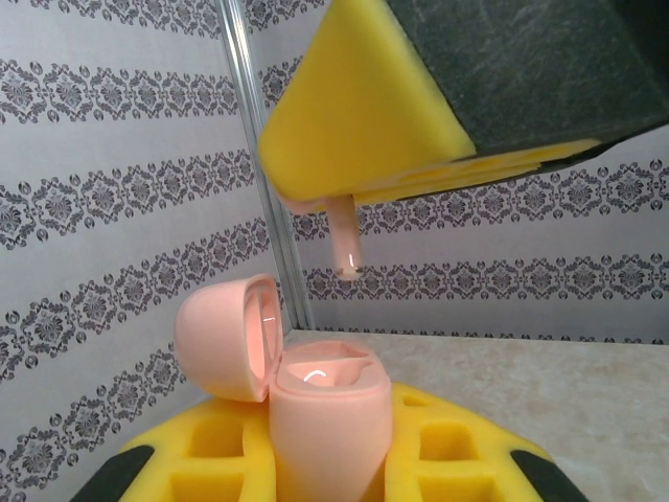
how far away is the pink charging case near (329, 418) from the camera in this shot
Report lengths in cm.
Around 5.9 cm

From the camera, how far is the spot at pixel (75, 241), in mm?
Around 513 mm

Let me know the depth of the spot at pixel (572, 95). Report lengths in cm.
Around 6.3 cm

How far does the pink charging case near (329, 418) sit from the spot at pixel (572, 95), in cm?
Around 6.1 cm

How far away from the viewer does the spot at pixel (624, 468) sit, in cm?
Around 37.8 cm

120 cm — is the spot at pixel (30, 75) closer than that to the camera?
Yes

